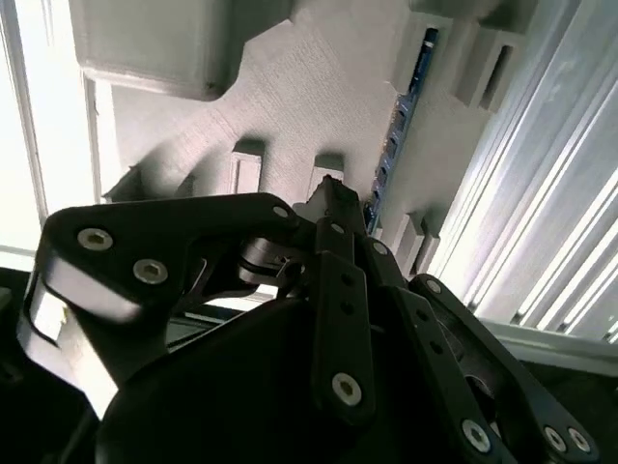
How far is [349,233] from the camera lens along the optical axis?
12.9 cm

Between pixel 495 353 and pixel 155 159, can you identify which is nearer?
pixel 495 353

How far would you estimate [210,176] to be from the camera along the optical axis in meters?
0.23

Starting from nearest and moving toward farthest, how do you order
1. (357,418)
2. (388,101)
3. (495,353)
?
(357,418) → (495,353) → (388,101)

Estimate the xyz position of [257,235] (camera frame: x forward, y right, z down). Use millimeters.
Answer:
(109, -14, 2)

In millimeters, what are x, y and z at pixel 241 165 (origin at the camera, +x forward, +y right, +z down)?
(218, -37, -36)

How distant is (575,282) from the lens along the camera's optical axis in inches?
10.83

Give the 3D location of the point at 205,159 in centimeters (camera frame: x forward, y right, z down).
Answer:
(22.7, -6.1, -4.1)

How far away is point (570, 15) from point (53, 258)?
9.44 inches

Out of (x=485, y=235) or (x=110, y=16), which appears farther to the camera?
(x=485, y=235)

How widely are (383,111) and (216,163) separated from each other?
101 millimetres

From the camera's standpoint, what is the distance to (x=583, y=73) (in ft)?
0.66

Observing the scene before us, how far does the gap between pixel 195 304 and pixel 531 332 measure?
0.973ft

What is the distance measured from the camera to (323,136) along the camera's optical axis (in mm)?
218

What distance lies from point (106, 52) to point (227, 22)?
0.91 inches

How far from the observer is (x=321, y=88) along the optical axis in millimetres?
204

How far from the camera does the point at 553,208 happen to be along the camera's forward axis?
0.799 feet

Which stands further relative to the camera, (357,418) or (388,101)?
(388,101)

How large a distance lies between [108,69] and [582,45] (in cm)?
22.6

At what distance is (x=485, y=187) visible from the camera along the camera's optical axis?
0.24m

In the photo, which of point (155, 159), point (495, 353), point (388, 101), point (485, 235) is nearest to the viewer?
point (495, 353)

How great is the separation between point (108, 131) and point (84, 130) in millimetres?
15

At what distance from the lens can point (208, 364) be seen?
6.7 centimetres
